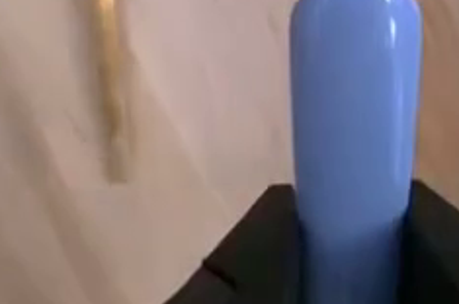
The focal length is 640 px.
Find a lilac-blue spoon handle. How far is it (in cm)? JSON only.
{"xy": [356, 12], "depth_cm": 7.5}
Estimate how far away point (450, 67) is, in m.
0.160
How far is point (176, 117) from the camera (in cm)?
16.9
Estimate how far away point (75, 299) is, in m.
0.177
